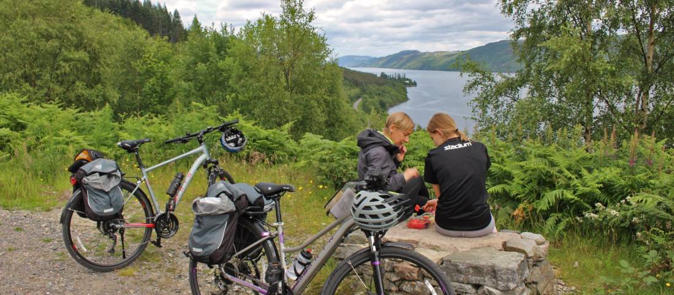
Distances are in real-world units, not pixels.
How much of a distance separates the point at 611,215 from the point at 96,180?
5.21 metres

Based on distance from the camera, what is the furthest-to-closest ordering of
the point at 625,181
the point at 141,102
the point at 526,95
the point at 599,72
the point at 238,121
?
the point at 141,102 → the point at 526,95 → the point at 599,72 → the point at 625,181 → the point at 238,121

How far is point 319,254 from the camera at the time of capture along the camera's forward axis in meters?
3.12

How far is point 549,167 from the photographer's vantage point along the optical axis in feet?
19.0

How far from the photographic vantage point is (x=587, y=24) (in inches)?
635

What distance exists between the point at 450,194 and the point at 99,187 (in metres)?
3.16

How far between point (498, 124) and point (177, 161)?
11.9 meters

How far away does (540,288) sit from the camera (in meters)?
3.98

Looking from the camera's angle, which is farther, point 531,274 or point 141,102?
point 141,102

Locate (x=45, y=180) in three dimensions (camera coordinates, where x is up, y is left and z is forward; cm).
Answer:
(-56, 507, 813)

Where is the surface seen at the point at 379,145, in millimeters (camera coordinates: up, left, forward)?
(21, -367, 4039)

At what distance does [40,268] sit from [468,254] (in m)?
4.21

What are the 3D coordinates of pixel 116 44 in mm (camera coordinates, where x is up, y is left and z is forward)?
(8919, 19138, 40594)

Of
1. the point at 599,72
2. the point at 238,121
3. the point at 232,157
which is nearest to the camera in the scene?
the point at 238,121

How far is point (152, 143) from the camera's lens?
9547 mm

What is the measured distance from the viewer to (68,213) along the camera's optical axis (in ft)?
14.5

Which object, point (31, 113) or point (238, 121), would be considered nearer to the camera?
point (238, 121)

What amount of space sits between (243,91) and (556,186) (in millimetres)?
32459

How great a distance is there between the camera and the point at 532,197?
19.0ft

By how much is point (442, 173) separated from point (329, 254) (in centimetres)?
133

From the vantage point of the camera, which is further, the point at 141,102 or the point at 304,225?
the point at 141,102

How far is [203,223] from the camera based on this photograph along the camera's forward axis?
3.36m

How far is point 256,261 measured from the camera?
3.63 m
